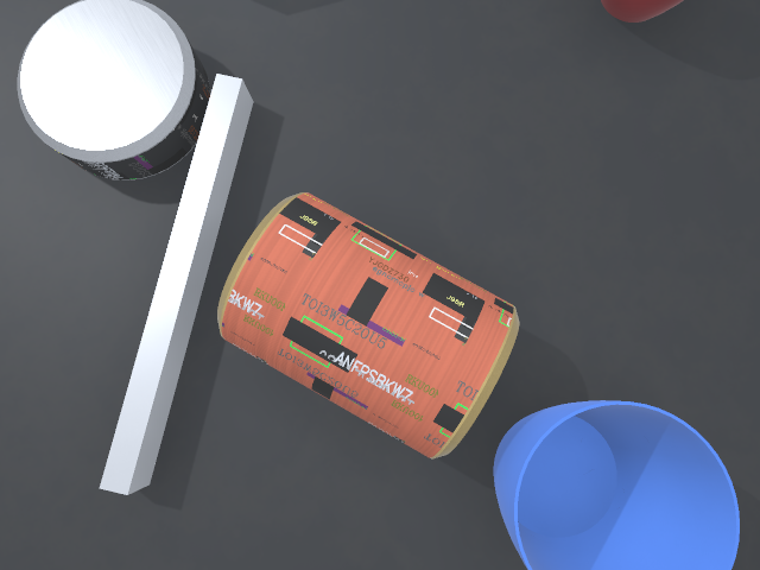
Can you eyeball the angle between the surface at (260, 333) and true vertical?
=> Approx. 45°.
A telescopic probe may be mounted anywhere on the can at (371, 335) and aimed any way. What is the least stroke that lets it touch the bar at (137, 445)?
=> Approx. 1 inch.
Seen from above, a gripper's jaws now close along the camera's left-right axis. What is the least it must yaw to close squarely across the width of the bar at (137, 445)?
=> Approx. 16°.
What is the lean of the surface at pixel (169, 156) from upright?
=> Approx. 0°.
